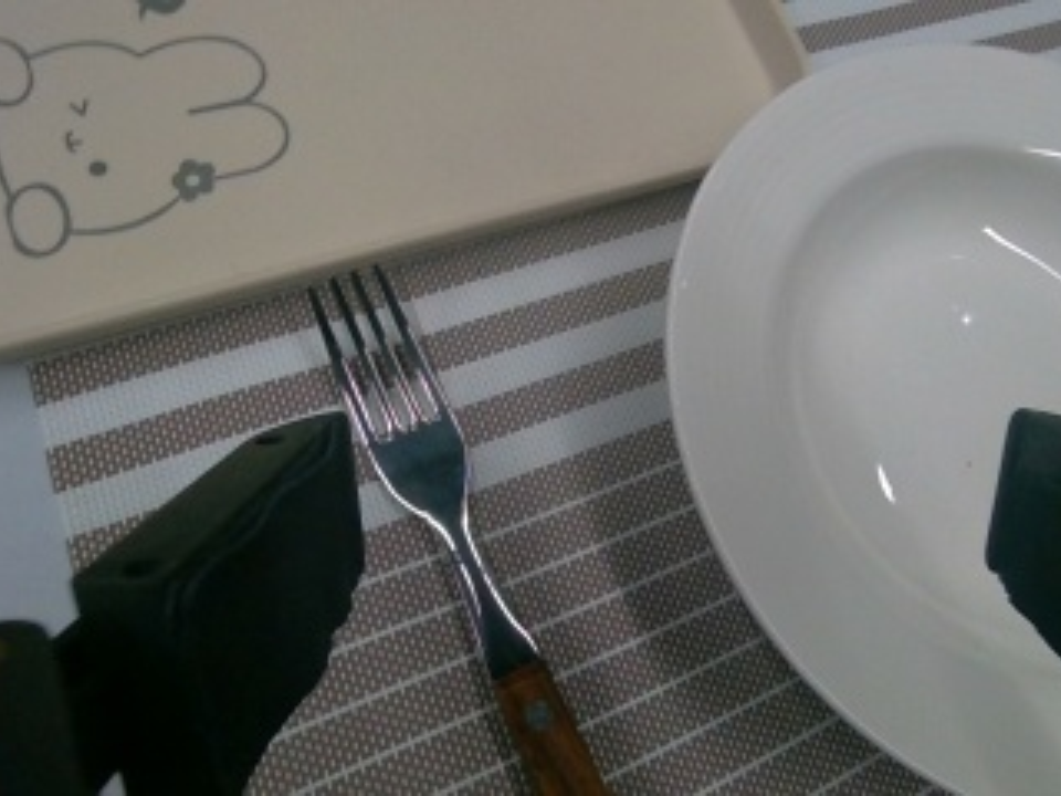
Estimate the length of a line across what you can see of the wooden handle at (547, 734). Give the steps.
Real span ≈ 1.4 cm
Edge pixels: (517, 749), (574, 723)
Apparent span = √((574 - 517)² + (749 - 723)²) = 63 px
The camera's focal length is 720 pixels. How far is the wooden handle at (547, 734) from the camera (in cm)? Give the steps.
Depth = focal length × real span / apparent span = 720 × 1.4 / 63 = 16.0 cm
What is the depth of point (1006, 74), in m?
0.22
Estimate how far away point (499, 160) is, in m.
0.21
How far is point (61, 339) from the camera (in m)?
0.17
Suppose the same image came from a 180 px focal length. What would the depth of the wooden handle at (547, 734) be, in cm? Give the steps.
Depth = focal length × real span / apparent span = 180 × 1.4 / 63 = 4.0 cm
